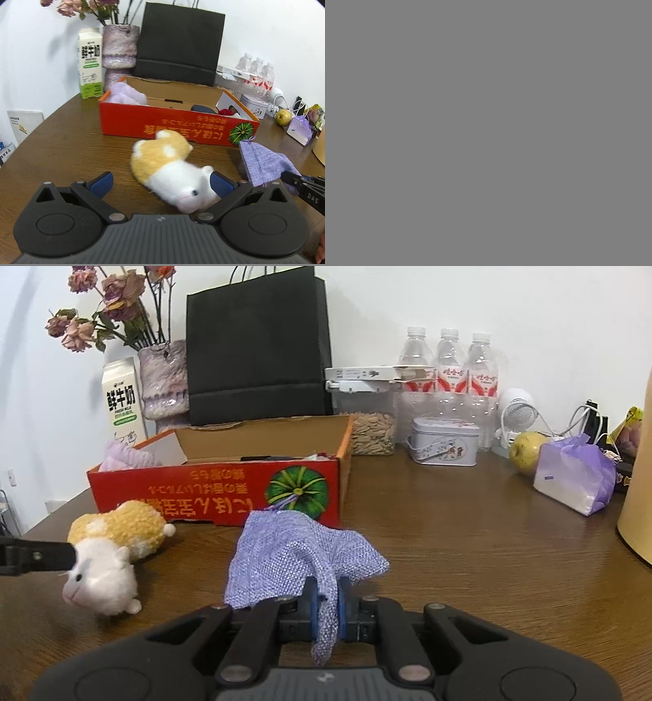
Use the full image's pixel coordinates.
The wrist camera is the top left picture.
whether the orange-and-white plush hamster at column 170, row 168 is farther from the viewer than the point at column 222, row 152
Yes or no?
no

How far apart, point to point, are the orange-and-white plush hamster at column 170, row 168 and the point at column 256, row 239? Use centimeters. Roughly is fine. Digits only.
13

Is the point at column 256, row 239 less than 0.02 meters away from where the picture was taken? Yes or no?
no

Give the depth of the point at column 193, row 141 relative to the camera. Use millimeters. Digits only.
300

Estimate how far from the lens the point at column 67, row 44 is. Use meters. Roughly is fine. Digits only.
0.47

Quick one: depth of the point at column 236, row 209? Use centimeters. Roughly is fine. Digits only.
6

